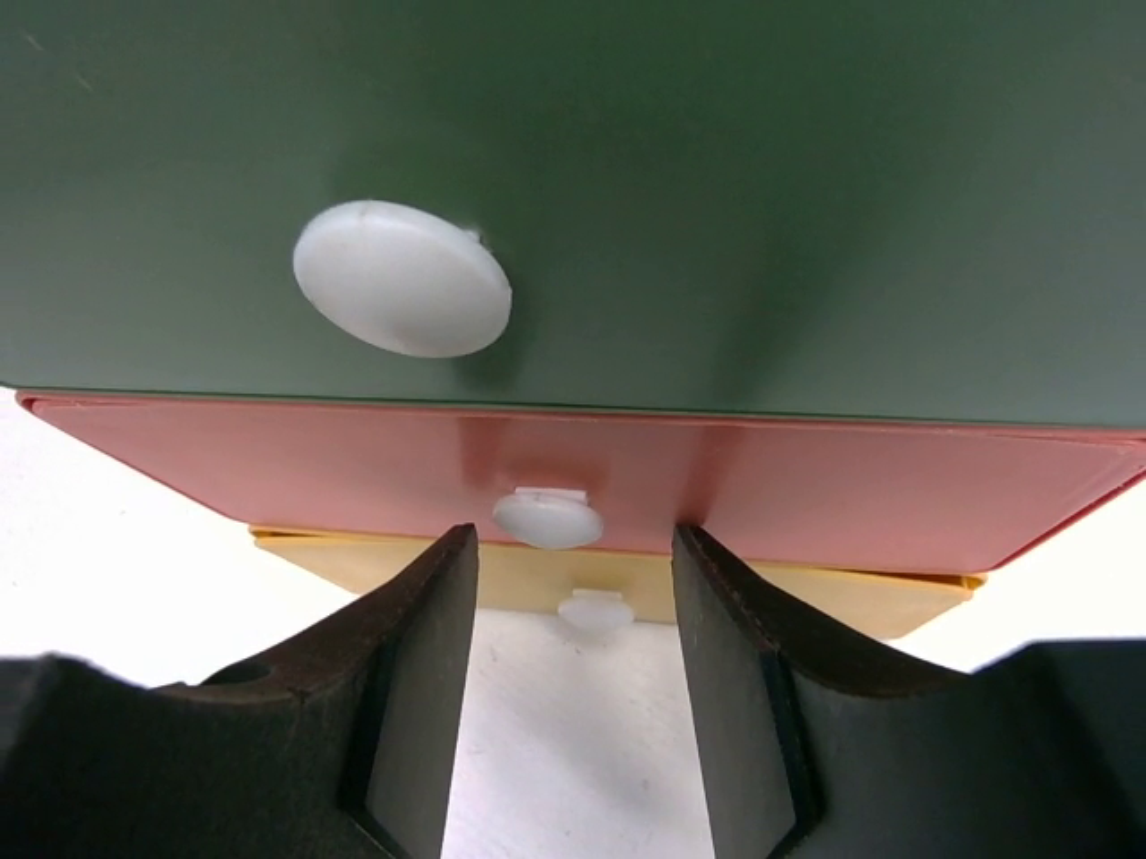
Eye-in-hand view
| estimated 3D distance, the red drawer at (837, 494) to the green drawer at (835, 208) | 6.6 centimeters |
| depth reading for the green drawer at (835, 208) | 7.0 centimeters |
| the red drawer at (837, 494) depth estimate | 12.4 centimeters |
